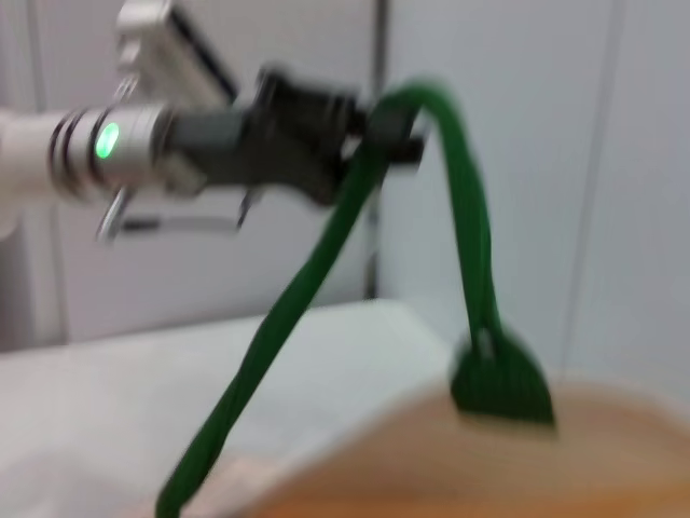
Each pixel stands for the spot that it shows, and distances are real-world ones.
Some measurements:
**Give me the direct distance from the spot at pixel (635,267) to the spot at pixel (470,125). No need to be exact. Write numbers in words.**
Twenty-four centimetres.

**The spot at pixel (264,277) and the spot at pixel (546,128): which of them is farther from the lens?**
The spot at pixel (264,277).

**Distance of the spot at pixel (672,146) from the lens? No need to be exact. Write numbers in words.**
Forty-six centimetres.

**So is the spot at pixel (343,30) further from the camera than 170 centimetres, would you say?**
No.

